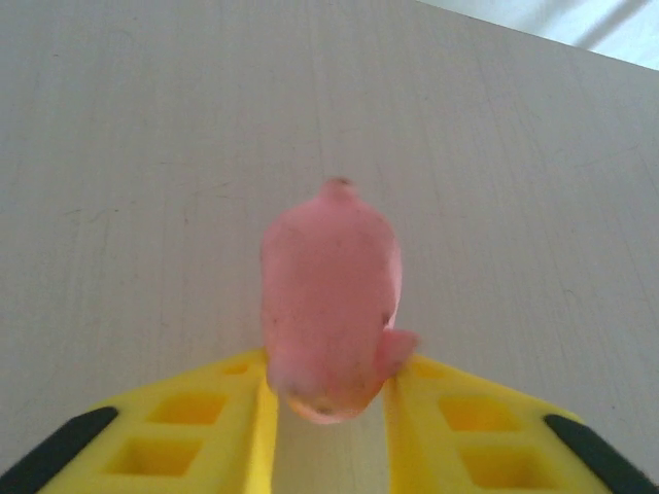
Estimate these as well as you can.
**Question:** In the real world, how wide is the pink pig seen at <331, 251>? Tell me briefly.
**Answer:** The pink pig seen at <331, 251> is approximately 0.030 m in width.

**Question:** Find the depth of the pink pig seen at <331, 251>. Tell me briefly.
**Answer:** Along the camera's viewing axis, the pink pig seen at <331, 251> is 0.085 m out.

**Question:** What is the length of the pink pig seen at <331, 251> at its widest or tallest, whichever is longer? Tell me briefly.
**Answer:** At its longest, the pink pig seen at <331, 251> measures roughly 0.047 m.

